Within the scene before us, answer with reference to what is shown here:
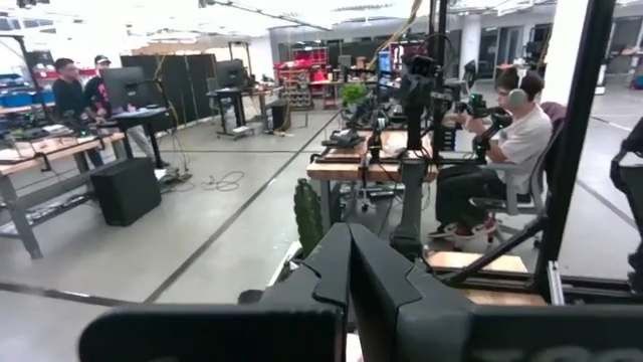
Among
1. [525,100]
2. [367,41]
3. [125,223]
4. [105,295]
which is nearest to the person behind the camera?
[525,100]

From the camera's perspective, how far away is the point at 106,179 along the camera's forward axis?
3.204m

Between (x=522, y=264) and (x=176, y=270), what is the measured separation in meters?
2.471

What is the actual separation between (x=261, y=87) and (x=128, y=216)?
3.802 metres

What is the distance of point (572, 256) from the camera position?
240.4 cm

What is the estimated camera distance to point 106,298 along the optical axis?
7.702 feet

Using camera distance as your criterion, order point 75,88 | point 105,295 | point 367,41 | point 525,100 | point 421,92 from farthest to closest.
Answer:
point 367,41
point 75,88
point 105,295
point 525,100
point 421,92

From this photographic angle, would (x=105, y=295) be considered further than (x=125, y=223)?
No

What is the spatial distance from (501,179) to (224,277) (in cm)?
213.9

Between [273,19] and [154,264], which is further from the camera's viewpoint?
[273,19]

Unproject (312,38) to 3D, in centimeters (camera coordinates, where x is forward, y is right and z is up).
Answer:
(602.3, -20.1, 269.4)

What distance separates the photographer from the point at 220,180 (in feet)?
14.687

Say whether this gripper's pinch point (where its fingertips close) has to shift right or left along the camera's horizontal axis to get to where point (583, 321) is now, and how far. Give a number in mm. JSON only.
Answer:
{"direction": "right", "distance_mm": 18}

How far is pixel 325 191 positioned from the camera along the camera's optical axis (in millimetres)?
2219

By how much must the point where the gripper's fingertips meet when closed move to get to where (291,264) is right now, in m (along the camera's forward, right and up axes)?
(0.763, -0.096, -0.197)

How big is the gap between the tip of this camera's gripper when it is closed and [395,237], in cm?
86.7

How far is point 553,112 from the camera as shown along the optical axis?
2.123 meters

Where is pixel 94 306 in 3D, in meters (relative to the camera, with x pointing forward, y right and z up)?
(2.276, -1.618, -0.863)

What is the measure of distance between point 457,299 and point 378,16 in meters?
6.244

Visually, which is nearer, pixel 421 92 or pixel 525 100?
pixel 421 92

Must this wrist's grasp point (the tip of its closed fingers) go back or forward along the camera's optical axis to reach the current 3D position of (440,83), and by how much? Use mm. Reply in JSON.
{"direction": "forward", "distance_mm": 678}

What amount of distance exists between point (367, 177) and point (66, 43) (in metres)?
4.991

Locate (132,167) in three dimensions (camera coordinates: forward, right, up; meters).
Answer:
(3.434, -2.035, 0.176)

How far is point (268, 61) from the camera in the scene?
6.361 meters

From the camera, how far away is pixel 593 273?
222.2 cm

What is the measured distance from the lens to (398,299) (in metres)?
0.061

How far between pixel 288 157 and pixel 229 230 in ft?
7.484
